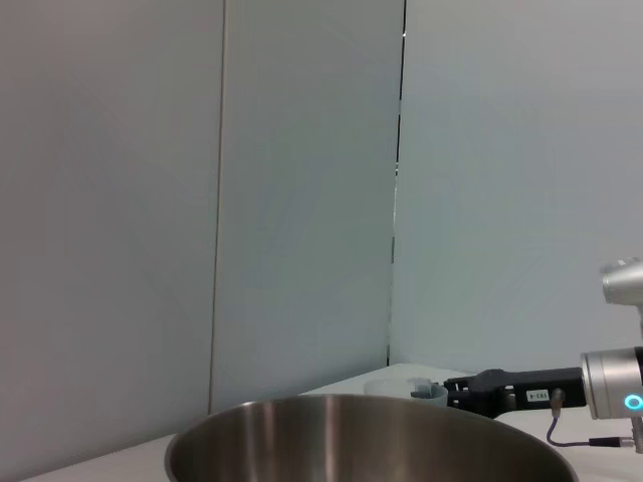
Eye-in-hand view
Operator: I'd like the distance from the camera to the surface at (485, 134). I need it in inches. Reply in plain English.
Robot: The surface at (485, 134) is at a depth of 34.3 inches.
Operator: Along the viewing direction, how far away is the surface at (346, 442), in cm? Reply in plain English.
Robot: Along the camera's viewing axis, the surface at (346, 442) is 42.7 centimeters out.
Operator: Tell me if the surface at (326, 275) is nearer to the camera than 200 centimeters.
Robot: Yes.
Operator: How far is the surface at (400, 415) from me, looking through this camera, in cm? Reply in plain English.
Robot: Along the camera's viewing axis, the surface at (400, 415) is 42.8 centimeters out.
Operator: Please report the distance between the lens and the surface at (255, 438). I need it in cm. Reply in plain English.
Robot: The camera sees the surface at (255, 438) at a depth of 40.7 centimeters.
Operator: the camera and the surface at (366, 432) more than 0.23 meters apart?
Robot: Yes.
